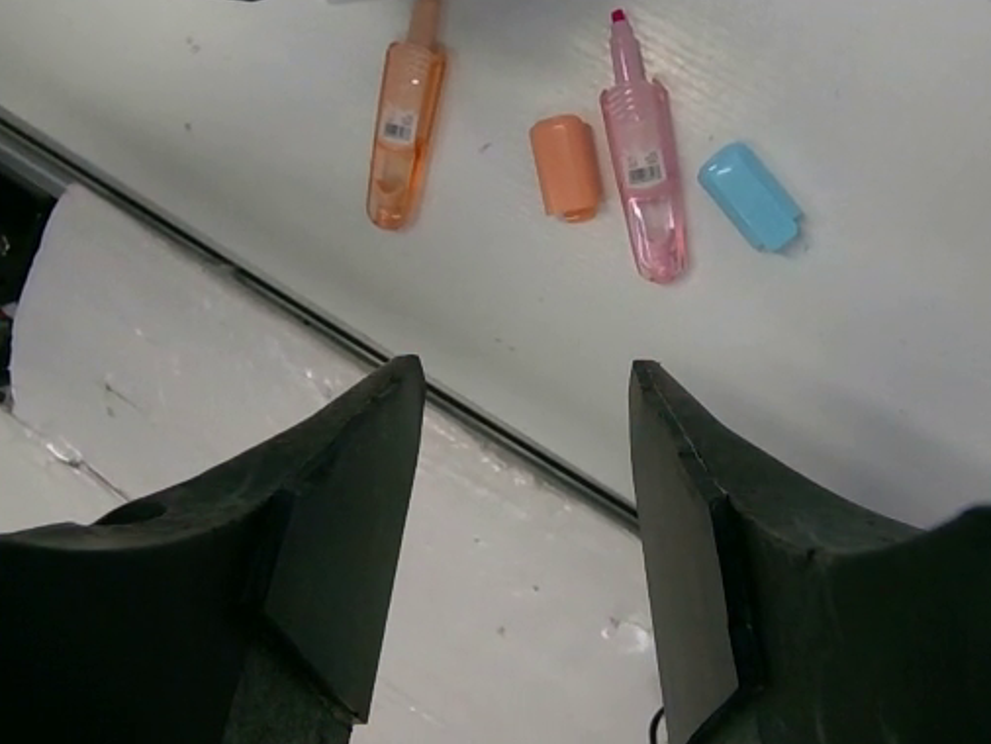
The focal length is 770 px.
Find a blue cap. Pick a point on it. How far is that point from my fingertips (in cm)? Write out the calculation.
Where the fingertips would meet: pixel (521, 377), depth: about 14.9 cm
Blue cap: pixel (751, 196), depth: about 30.5 cm
Forward = object depth - fingertip depth = 30.5 - 14.9 = 15.6 cm
Right of the fingertips: about 8.5 cm
Down from the fingertips: about -5.1 cm
Straight-line distance = sqrt(forward^2 + right^2 + down^2) = sqrt(15.6^2 + 8.5^2 + (-5.1)^2) = 18.5 cm
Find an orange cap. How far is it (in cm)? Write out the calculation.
Position in the image: (565, 167)
Opposite edges: (557, 115), (578, 223)
Span in pixels = sqrt((578 - 557)^2 + (223 - 115)^2) = 110 px
Real span: about 4.6 cm
Depth = focal length * real span / span in pixels = 770 * 4.6 / 110 = 32.2 cm
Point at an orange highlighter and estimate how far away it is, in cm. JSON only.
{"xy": [402, 130], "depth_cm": 34.3}
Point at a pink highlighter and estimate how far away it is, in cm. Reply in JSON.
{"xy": [643, 167], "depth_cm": 31.6}
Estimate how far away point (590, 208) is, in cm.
32.6
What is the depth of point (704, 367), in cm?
33.2
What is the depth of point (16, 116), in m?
0.419
